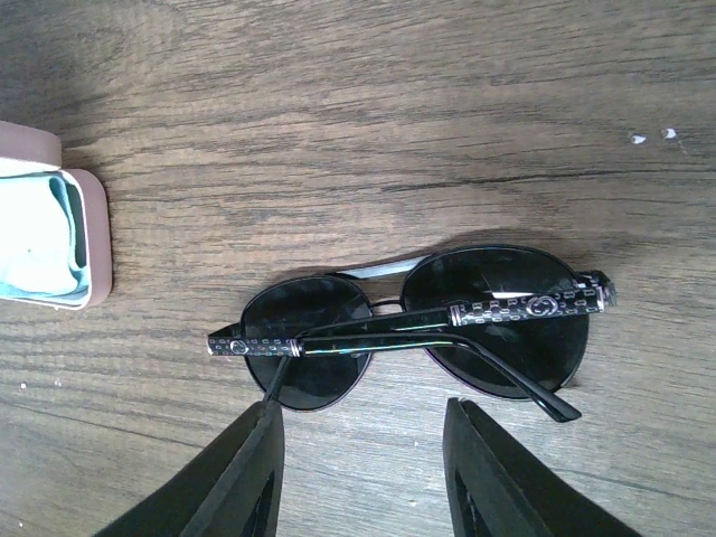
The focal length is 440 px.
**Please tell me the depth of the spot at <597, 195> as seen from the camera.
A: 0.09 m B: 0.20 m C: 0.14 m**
C

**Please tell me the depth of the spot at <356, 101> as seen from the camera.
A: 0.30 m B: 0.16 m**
B

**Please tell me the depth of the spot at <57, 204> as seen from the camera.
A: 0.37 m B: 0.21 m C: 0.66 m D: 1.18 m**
B

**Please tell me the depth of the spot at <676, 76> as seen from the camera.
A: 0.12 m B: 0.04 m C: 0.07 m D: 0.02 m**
A

